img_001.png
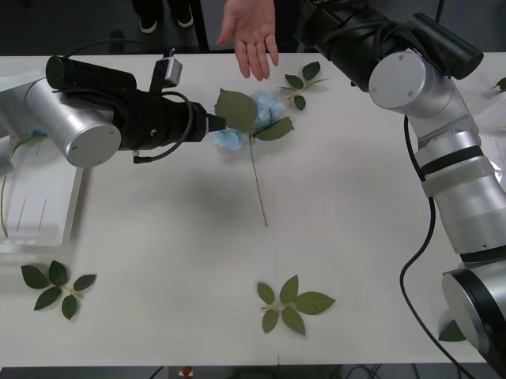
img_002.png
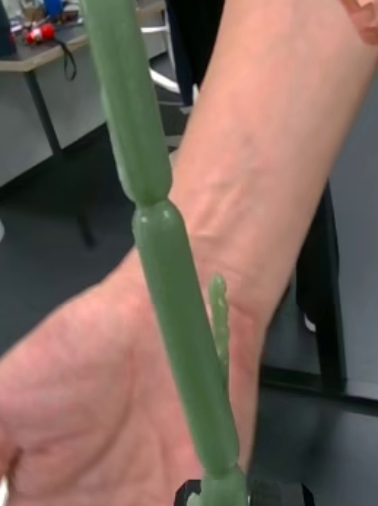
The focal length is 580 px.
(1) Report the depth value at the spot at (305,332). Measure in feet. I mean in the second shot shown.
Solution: 5.2
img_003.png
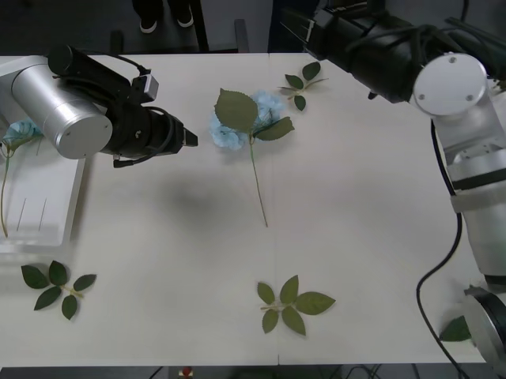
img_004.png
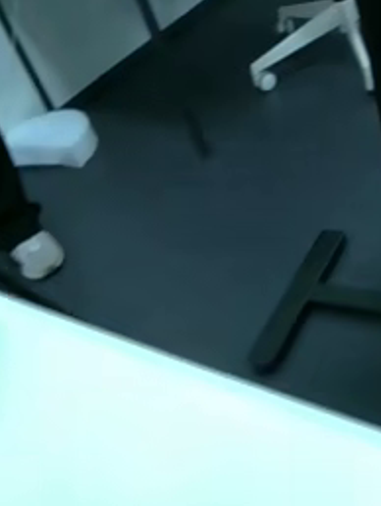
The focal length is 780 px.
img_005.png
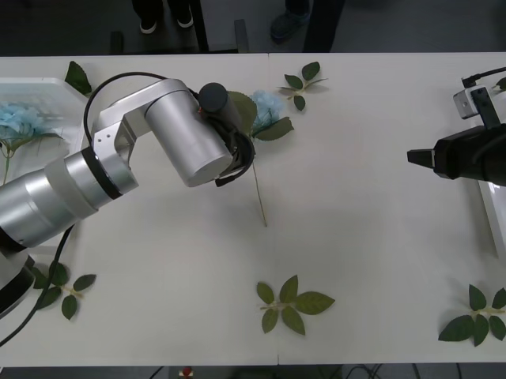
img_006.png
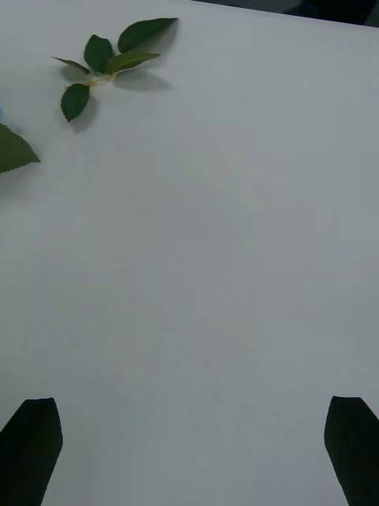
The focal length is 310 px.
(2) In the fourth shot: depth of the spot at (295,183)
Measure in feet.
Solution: 6.5
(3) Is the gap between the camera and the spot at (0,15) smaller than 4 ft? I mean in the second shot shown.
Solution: no
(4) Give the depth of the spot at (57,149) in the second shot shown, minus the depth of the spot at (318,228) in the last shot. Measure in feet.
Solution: 5.9
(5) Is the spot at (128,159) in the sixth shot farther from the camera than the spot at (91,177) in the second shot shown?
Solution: no
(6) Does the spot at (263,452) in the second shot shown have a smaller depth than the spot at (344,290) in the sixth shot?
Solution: no
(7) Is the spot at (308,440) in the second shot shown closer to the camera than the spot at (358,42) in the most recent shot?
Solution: no
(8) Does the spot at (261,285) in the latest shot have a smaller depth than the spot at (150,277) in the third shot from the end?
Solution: yes
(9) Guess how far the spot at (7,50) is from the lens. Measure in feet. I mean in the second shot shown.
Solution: 6.3
